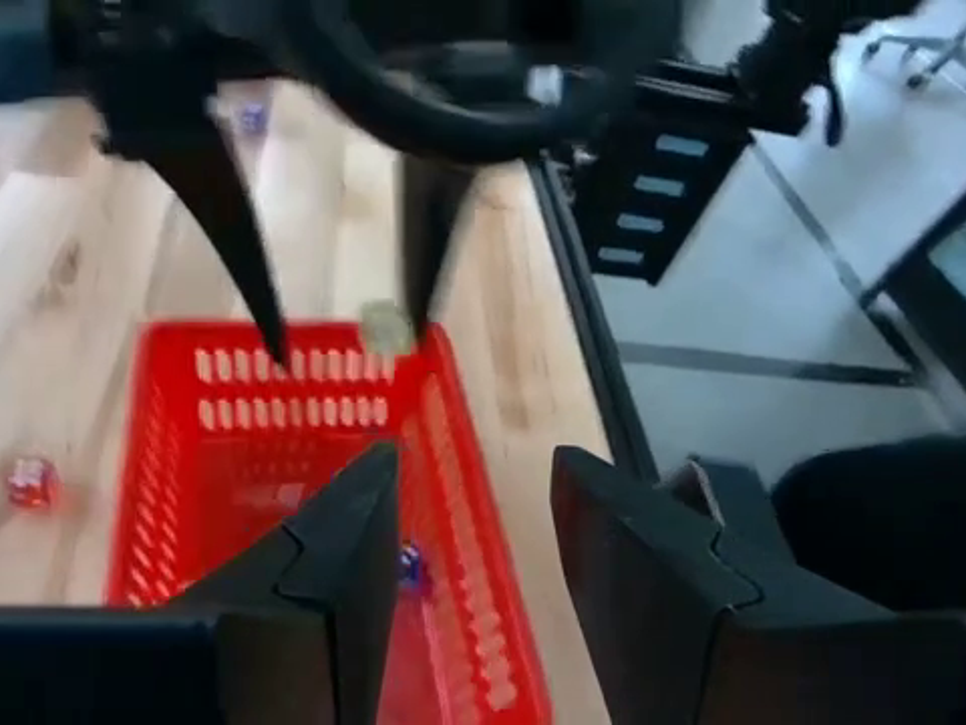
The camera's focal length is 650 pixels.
Q1. Robot, how far forward along the gripper's axis is the red die at 33,480 from your fingertips? Answer in m. Use a full sentence.
A1. Ignoring sideways offset, the red die at 33,480 is ahead of the fingertips along the gripper's pointing direction by 0.109m.

Q2. remaining fingertip advance to the red basket at 246,429? Answer in m. Use a full sentence.
A2. The fingertips would come level with the red basket at 246,429 after a forward move of 0.148m.

Q3. Move the end effector until it points at the red die at 33,480 — how far in each direction, sideways and vertical? Answer in m. Use a full sentence.
A3. Relative to where the gripper currently aims, the red die at 33,480 lies 0.149m to the left and 0.063m down.

Q4. What is the lateral distance, with direction, from the gripper tips to the red basket at 246,429? Answer in m. Use a full sentence.
A4. The sideways correction needed to align the end effector with the red basket at 246,429 is 0.080m to the left.

